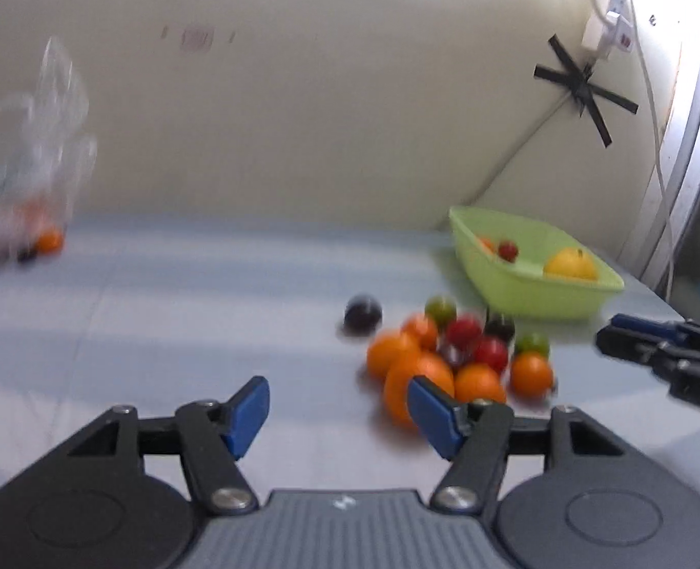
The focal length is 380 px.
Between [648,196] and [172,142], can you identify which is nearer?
[172,142]

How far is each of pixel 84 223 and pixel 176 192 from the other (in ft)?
0.41

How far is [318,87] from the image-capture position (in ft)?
1.24

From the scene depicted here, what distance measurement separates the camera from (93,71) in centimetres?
30.4

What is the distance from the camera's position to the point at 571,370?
0.28 meters

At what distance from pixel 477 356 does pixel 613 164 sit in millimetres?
489

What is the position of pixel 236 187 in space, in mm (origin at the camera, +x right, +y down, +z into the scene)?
(-132, -114, 424)

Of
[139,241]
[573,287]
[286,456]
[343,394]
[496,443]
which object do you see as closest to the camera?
[496,443]

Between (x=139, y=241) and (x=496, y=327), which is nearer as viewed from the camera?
(x=496, y=327)

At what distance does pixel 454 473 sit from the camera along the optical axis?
2.62 inches

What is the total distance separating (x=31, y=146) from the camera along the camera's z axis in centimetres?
27.3

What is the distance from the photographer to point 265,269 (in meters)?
0.34

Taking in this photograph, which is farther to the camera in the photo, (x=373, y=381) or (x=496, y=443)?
(x=373, y=381)

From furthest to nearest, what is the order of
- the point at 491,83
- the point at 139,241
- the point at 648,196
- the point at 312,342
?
the point at 648,196, the point at 491,83, the point at 139,241, the point at 312,342

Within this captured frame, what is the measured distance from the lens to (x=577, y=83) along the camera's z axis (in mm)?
404

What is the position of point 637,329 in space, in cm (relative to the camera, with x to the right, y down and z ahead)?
(16.3, 2.4, 16.9)

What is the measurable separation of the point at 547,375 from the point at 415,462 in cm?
11.5

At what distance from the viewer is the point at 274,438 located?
0.19 metres

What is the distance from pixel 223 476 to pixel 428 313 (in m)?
0.24

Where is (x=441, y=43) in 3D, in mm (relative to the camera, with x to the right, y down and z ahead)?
(107, -278, 368)

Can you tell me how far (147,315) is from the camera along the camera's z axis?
25.7cm

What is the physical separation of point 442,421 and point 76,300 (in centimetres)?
29.4

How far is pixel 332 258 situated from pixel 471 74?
0.28m
